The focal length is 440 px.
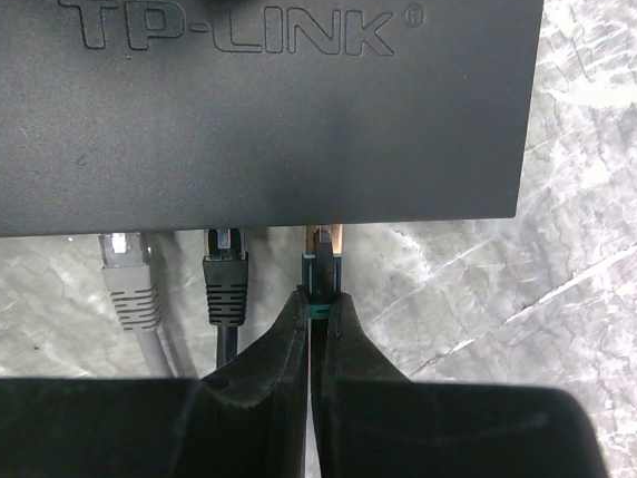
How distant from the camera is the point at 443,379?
0.572 feet

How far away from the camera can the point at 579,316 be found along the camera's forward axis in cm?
17.5

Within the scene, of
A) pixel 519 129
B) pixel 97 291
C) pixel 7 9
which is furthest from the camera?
pixel 97 291

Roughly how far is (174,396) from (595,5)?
0.172 metres

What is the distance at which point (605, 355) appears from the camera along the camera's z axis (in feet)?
0.601

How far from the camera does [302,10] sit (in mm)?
101

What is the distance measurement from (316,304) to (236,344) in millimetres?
36

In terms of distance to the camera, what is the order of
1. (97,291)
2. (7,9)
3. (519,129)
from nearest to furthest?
1. (7,9)
2. (519,129)
3. (97,291)

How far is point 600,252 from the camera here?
6.60 inches

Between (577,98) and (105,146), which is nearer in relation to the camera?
(105,146)

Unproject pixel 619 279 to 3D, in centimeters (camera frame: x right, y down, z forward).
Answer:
(12.3, 1.6, 17.3)

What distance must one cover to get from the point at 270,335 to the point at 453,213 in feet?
0.193

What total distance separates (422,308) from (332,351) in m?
0.080

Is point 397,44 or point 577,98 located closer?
point 397,44

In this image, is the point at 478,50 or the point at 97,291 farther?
the point at 97,291

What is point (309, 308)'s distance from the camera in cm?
12.7

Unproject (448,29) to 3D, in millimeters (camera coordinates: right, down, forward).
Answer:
(32, -51, 107)

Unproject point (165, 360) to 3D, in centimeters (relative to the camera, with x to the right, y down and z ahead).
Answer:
(-5.1, 4.1, 14.8)

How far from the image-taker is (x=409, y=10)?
0.105 metres

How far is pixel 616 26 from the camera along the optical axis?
143 millimetres

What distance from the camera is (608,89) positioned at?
0.149m

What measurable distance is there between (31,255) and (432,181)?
0.123 m
